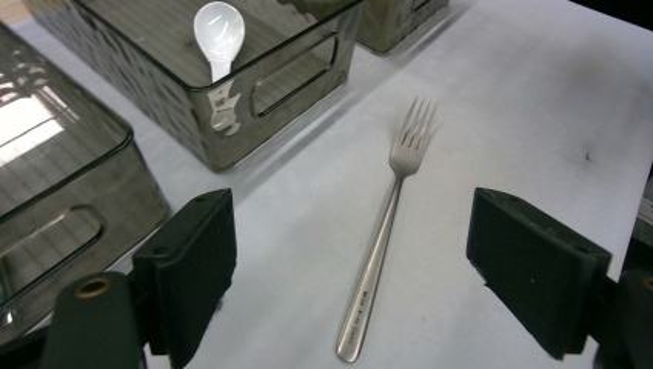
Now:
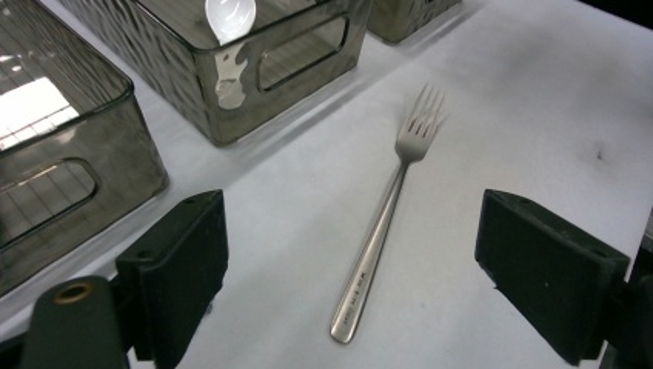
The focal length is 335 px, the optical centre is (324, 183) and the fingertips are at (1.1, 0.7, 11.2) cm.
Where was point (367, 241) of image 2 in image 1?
[367, 259]
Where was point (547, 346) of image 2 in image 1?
[534, 341]
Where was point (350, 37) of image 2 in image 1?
[339, 55]
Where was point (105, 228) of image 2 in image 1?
[112, 263]
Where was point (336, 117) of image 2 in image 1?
[330, 134]
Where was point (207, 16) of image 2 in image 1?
[196, 38]
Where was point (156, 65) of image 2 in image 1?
[150, 95]
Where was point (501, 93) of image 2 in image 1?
[490, 98]
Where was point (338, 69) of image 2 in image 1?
[330, 85]
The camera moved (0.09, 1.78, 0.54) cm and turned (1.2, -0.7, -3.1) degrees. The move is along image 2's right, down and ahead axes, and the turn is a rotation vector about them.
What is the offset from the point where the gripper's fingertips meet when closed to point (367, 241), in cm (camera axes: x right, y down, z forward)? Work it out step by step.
In image 1: (367, 259)
Lens distortion: small
Corrected for the turn = (367, 259) rotated by (-1.2, 0.7, 3.1) degrees = (367, 269)
Parallax in y = 269 - 241 = 28 px
Pixels from centre = 269 - 183 = 86 px
Depth = (focal length · move down - pixels from centre · move ahead) / parallax = (335 · 1.78 - 86 · 0.54) / 28 = (596.3 - 46.44) / 28 = 549.86 / 28 = 19.6 cm
Right of the camera = (x - centre x) · depth / focal length = (367 - 324) · 19.6 / 335 = 2.5 cm
Down from the camera = (y - centre y) · depth / focal length = (241 - 183) · 19.6 / 335 = 3.4 cm
Offset = (right, down, depth) - fingertips = (2.5, 3.4, 19.6) - (1.1, 0.7, 11.2) = (1.4, 2.7, 8.4) cm
Is that point where the fingertips would close? no
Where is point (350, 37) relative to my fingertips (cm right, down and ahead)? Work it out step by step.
In image 1: (339, 55)
Lens distortion: small
Corrected for the turn = (339, 55) rotated by (-1.2, 0.7, 3.1) degrees = (350, 64)
Parallax in y = 64 - 37 = 27 px
Pixels from centre = 64 - 183 = -119 px
Depth = (focal length · move down - pixels from centre · move ahead) / parallax = (335 · 1.78 - (-119) · 0.54) / 27 = (596.3 - (-64.26)) / 27 = 660.56 / 27 = 24.5 cm
Right of the camera ≈ 1.9 cm
Down from the camera ≈ -10.8 cm
Offset = (right, down, depth) - fingertips = (1.9, -10.8, 24.5) - (1.1, 0.7, 11.2) = (0.8, -11.5, 13.3) cm
Is that point where the fingertips would close? no
